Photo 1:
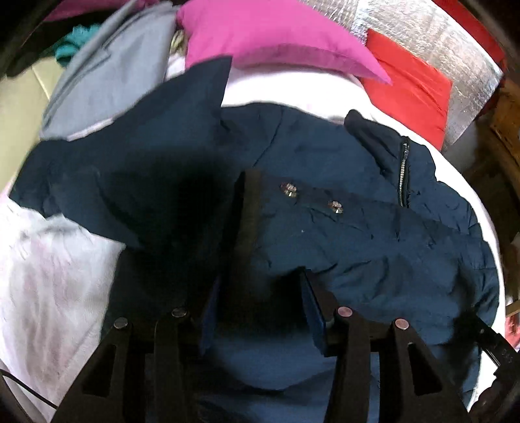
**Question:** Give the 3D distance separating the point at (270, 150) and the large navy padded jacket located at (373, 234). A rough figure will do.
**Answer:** 12 cm

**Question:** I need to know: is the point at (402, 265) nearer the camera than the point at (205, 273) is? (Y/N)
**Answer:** N

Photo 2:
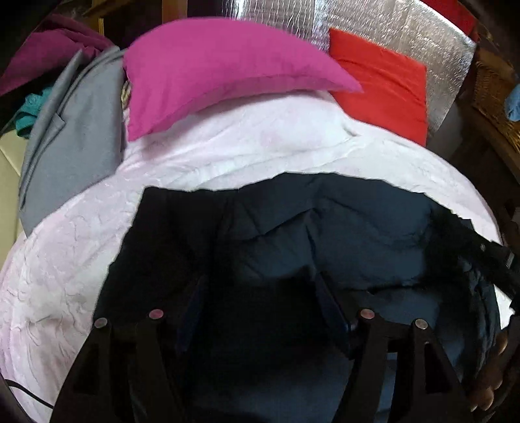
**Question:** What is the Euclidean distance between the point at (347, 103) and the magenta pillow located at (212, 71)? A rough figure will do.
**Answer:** 42 cm

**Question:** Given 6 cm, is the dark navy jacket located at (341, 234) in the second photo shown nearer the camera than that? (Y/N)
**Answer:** N

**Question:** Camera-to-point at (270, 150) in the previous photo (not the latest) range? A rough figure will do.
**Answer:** 19 cm

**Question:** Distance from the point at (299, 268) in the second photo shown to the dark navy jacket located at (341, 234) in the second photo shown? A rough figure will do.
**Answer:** 4 cm

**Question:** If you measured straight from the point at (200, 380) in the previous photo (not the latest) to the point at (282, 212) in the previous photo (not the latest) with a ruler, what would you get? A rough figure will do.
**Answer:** 12 cm

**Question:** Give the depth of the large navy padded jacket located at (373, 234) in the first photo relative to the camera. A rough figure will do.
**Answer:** 15 cm

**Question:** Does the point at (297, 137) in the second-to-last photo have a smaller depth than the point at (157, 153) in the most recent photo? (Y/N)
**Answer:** Y

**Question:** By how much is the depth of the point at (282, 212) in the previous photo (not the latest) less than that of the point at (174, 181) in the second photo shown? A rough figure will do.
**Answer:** 12 cm

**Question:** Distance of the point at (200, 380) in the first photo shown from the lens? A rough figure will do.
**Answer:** 9 cm

